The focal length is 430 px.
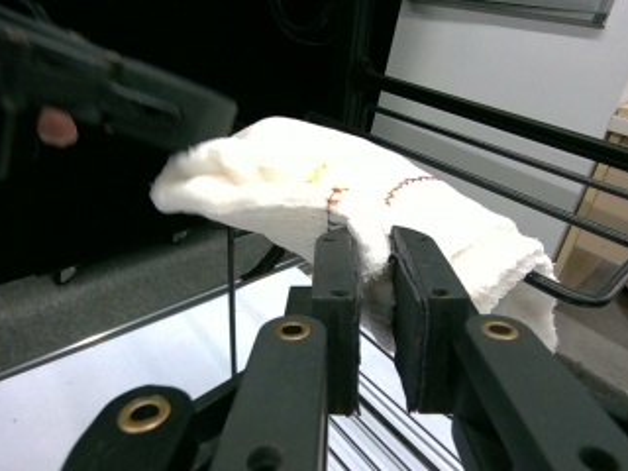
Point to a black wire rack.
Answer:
(607,210)

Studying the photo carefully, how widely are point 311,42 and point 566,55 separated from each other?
74.3 centimetres

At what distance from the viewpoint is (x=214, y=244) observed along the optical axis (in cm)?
175.3

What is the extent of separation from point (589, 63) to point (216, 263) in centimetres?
135.1

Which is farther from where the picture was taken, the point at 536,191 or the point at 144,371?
the point at 536,191

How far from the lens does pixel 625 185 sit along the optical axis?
112.6 cm

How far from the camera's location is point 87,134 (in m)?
1.277

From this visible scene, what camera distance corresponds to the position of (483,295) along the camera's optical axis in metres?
0.096

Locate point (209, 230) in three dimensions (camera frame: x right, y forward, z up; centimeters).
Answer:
(-44.4, 184.1, 2.1)

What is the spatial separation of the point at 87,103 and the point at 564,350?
154.5 cm

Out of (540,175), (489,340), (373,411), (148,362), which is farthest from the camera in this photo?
(540,175)

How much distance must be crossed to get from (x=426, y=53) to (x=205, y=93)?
1.483 metres

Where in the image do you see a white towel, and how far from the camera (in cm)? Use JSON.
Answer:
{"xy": [313, 185], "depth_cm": 14.1}

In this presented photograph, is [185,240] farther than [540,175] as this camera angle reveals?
Yes

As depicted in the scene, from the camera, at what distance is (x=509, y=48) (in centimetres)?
123.0

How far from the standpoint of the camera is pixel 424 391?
0.258 feet

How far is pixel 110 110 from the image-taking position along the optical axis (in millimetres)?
146

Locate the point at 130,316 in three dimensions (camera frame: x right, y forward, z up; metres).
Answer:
(-0.578, 1.373, -0.257)

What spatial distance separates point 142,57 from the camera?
115.9 centimetres
